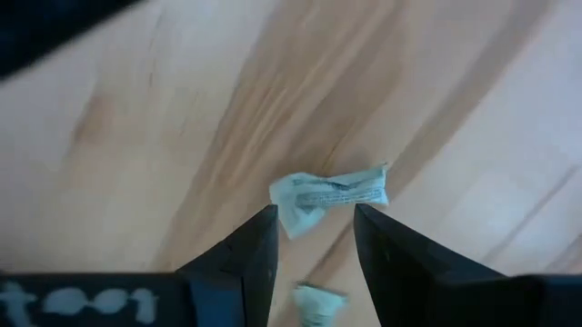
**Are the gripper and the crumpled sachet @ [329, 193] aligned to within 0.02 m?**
yes

